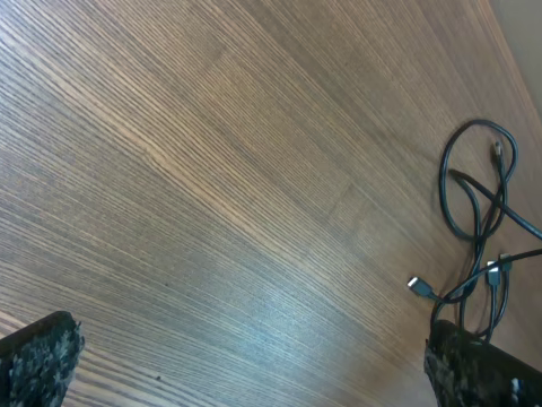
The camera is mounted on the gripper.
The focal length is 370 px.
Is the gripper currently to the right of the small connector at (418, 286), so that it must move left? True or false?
False.
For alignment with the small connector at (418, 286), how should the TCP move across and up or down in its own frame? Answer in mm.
Right by 182 millimetres; down by 192 millimetres.
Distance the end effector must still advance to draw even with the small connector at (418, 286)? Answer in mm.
Around 259 millimetres.
